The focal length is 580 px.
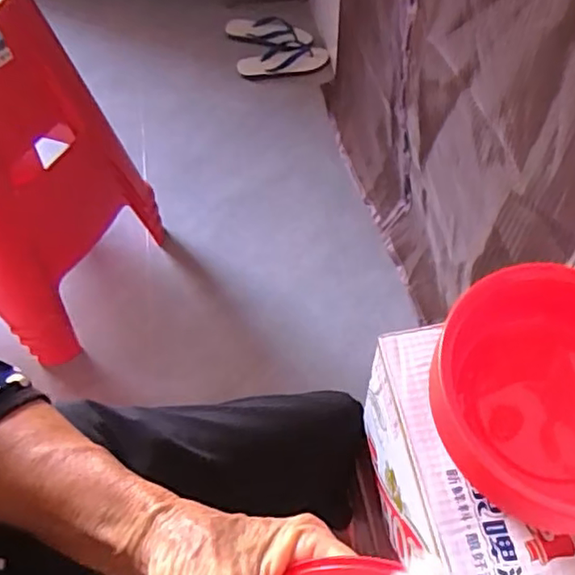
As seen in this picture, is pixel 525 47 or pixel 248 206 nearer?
pixel 525 47

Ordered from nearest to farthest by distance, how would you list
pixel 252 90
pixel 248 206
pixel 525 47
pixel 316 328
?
1. pixel 525 47
2. pixel 316 328
3. pixel 248 206
4. pixel 252 90

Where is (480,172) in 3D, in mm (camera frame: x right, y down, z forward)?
(260, -155, 738)

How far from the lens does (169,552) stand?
0.28 meters

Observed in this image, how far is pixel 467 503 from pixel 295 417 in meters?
0.21

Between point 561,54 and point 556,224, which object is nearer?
point 561,54

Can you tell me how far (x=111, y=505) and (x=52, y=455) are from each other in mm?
42

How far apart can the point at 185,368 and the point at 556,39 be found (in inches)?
36.21

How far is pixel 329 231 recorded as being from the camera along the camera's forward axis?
1.31 meters

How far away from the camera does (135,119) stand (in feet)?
5.21

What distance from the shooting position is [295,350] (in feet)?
3.87

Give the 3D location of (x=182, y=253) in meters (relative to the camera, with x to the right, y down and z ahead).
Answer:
(-0.216, -0.079, 1.285)

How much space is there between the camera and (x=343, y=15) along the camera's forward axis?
4.649 ft

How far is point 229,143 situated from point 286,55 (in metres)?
0.35

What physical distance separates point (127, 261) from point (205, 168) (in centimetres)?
33.2

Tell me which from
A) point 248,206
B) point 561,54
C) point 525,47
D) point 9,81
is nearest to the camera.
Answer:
point 561,54

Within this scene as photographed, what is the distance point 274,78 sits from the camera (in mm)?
1630

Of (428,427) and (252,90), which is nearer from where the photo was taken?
(428,427)

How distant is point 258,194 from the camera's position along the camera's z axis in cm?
136.9

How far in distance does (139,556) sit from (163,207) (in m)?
1.18

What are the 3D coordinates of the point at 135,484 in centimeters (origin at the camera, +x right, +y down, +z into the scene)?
(-7.4, 9.8, 31.8)

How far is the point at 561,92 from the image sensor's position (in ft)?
1.69

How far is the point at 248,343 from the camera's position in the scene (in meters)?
1.20
